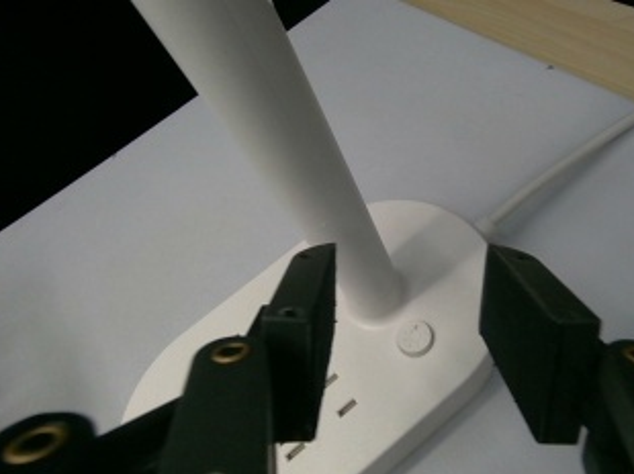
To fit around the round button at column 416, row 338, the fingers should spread 0.013 meters.
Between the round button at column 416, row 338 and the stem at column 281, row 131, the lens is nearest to the stem.
